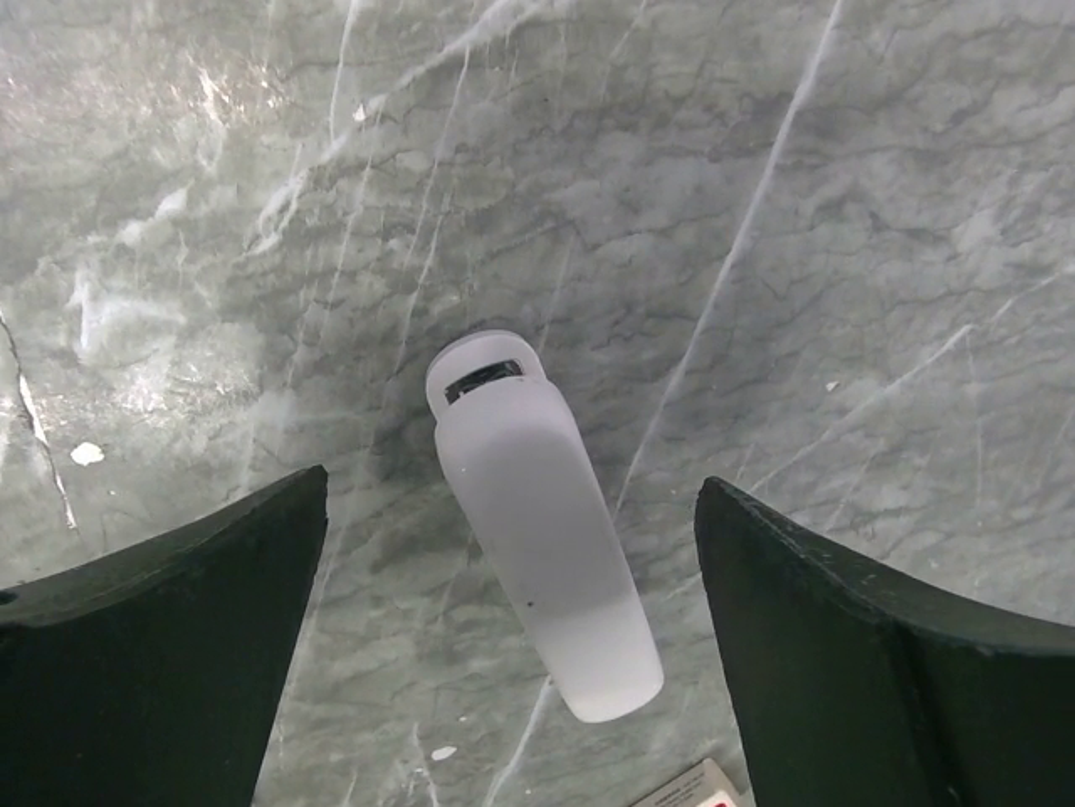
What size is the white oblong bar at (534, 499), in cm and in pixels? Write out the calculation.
Physical size ≈ 10.8 cm
Edge pixels: (455, 340), (638, 707)
Apparent size = sqrt((638 - 455)^2 + (707 - 340)^2) = 410 px
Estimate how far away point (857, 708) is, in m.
0.073
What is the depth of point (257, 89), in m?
0.139
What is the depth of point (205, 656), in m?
0.095
